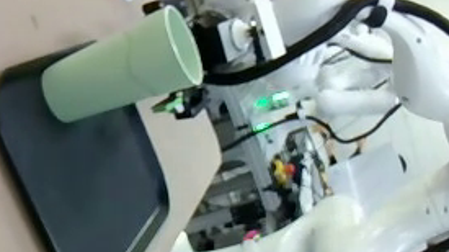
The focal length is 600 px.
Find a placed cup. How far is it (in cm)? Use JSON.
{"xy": [146, 61], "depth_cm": 56.9}
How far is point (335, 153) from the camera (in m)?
2.732
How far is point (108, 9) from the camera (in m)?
0.892
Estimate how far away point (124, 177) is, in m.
0.760
